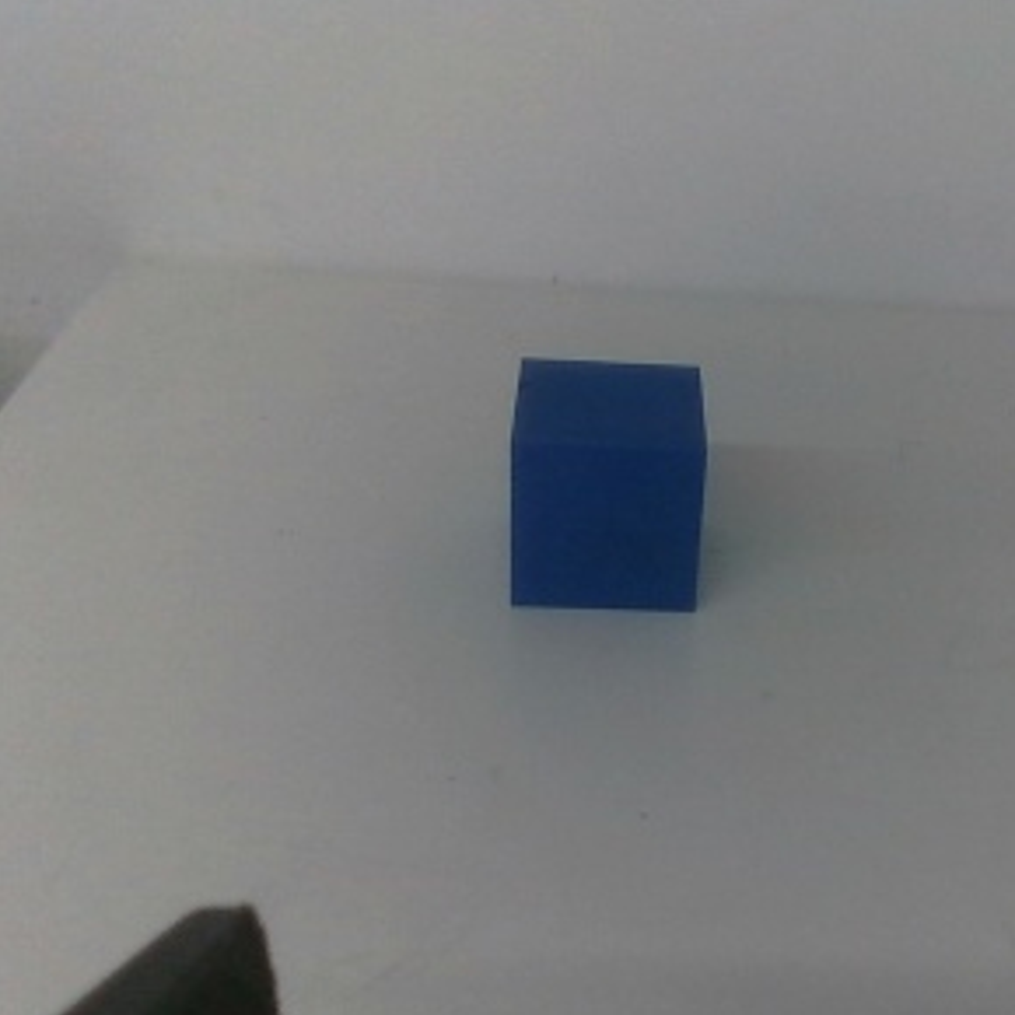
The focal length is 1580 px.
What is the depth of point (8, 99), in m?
0.589
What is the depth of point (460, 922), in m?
0.334
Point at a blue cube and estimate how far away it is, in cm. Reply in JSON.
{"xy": [610, 484], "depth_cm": 41.4}
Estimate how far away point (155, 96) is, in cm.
58.9
